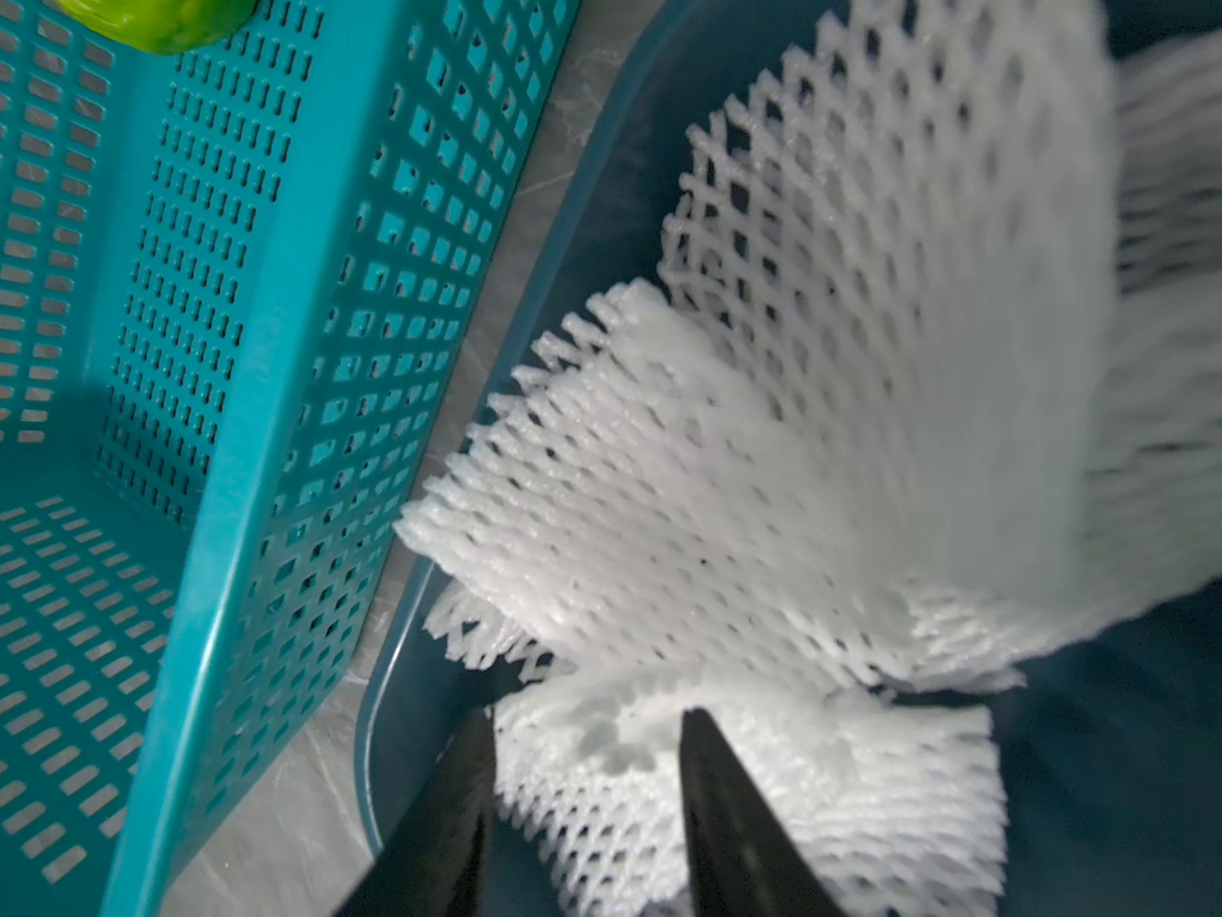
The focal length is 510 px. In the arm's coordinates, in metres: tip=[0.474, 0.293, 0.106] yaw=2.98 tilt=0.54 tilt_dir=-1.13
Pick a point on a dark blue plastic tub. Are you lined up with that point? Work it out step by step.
Dark blue plastic tub: at (1141, 724)
Going straight down, the gripper lands at: (608, 682)
Gap right in the picture ≈ 0.111 m
Gap up in the picture ≈ -0.006 m
Picture right, in the arm's axes = (cos(yaw), sin(yaw)) = (cos(2.98), sin(2.98)) = (-0.987, 0.161)
Picture up, in the arm's axes = (-sin(yaw), cos(yaw)) = (-0.161, -0.987)
Move = gap right · picture right + gap up · picture up = 0.111 · (-0.987, 0.161) + (-0.006) · (-0.161, -0.987) = (-0.109, 0.024) m
Target = tip + move = (0.474, 0.293) + (-0.109, 0.024) = (0.365, 0.317) m
Length of the move = √((-0.109)² + 0.024²) = 0.112 m
Lined up (within 0.02 m)? 0.112 ≥ 0.02, so no
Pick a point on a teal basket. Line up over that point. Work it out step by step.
Teal basket: at (153, 269)
Going straight down, the gripper lands at: (608, 682)
Gap right in the picture ≈ -0.242 m
Gap up in the picture ≈ 0.125 m
Picture right, in the arm's axes = (cos(yaw), sin(yaw)) = (cos(2.98), sin(2.98)) = (-0.987, 0.161)
Picture up, in the arm's axes = (-sin(yaw), cos(yaw)) = (-0.161, -0.987)
Move = gap right · picture right + gap up · picture up = -0.242 · (-0.987, 0.161) + 0.125 · (-0.161, -0.987) = (0.219, -0.162) m
Target = tip + move = (0.474, 0.293) + (0.219, -0.162) = (0.693, 0.131) m
Length of the move = √(0.219² + (-0.162)²) = 0.272 m
Lined up already (within 0.02 m)? 0.272 ≥ 0.02, so no
